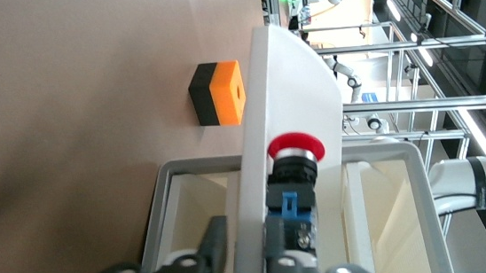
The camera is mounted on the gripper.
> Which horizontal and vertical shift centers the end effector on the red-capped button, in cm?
3.1 right, 4.4 up
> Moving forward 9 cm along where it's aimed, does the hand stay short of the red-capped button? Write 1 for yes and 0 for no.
0
